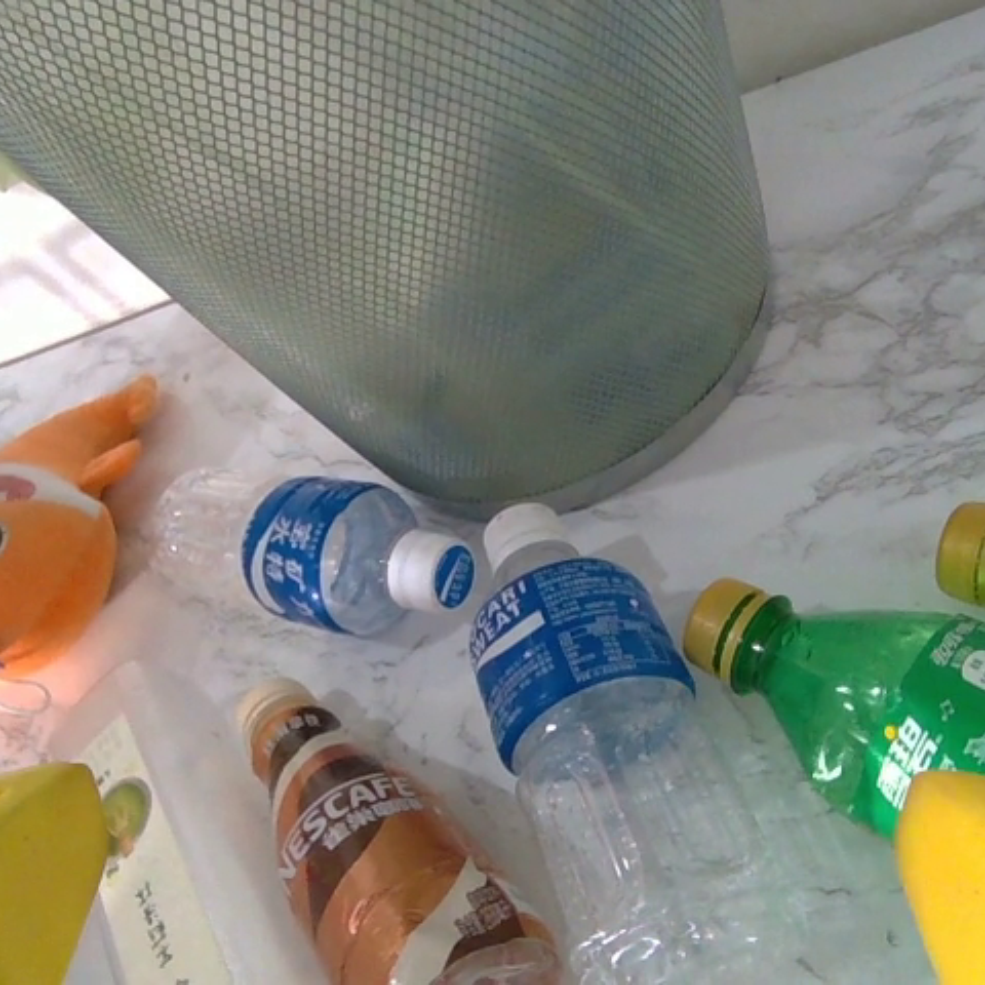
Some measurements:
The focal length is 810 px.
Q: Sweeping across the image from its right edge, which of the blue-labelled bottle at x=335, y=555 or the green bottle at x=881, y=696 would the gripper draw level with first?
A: the green bottle
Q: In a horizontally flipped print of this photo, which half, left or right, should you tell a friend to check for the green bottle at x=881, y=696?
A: left
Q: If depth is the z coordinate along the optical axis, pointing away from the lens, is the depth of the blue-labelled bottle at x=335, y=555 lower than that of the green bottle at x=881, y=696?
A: no
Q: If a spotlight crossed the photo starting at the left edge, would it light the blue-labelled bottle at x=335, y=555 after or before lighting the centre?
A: before
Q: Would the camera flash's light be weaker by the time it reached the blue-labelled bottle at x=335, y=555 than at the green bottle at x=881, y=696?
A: yes
